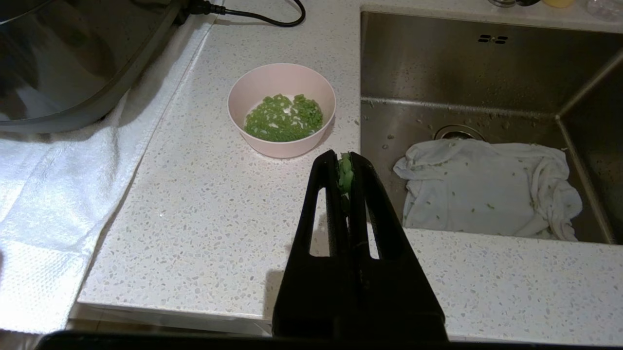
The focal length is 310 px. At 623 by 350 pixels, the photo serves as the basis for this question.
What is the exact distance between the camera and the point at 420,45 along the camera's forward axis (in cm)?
55.5

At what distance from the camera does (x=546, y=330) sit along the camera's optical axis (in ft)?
0.87

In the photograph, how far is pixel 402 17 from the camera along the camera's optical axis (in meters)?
0.52

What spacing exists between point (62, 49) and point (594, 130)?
0.79m

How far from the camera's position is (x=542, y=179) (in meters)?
0.56

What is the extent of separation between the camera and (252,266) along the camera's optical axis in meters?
0.29

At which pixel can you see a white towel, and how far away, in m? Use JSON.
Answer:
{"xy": [54, 194], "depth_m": 0.312}

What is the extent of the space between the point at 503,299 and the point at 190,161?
33.4 centimetres

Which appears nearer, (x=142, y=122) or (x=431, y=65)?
(x=142, y=122)

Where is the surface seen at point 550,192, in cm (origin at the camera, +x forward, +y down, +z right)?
(55.0, 2.8, 41.4)

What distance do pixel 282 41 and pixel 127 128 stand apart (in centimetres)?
23.6

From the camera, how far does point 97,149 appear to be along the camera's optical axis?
1.105 ft

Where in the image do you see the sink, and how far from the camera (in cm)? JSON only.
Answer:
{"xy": [486, 73], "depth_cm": 58.6}

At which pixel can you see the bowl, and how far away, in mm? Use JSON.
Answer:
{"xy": [282, 109], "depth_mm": 378}

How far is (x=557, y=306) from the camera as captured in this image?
0.28 meters

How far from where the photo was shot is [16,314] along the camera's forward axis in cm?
25.9

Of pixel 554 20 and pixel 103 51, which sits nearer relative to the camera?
pixel 103 51

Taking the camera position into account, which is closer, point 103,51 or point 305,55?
point 103,51

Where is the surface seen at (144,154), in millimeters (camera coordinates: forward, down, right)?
(344, -24, -186)

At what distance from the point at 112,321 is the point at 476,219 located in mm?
519
